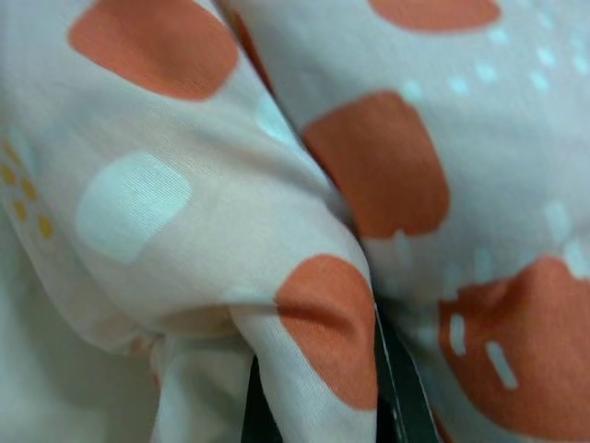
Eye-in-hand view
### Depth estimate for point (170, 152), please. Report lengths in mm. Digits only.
64

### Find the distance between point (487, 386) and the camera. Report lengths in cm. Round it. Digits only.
7

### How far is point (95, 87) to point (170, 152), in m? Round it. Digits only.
0.02

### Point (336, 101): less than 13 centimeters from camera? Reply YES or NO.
YES

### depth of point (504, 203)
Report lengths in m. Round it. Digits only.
0.06

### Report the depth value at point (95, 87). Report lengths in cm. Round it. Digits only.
7

